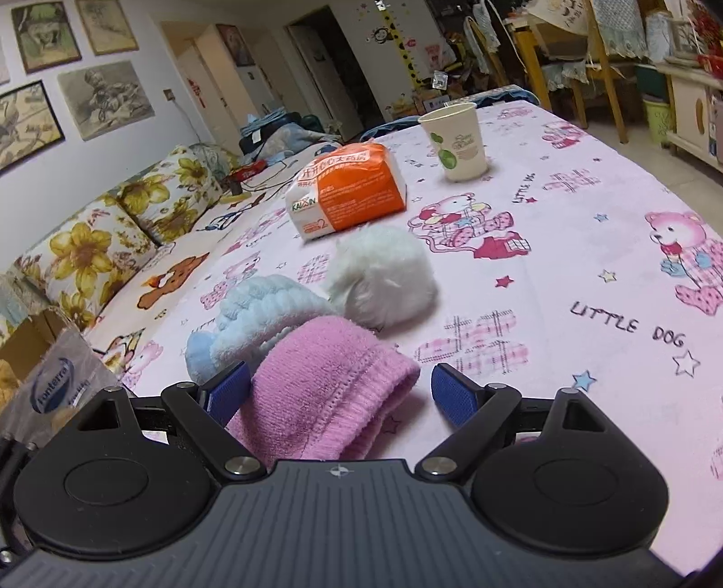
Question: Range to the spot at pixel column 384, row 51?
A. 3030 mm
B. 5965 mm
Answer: A

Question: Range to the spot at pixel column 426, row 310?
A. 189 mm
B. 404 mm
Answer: A

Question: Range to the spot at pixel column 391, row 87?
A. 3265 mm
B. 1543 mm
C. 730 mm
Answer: A

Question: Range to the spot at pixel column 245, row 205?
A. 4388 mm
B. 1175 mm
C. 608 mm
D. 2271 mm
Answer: B

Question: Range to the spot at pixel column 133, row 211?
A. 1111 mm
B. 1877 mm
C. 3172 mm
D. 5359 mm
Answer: A

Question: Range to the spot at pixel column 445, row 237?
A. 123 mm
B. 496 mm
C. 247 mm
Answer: C

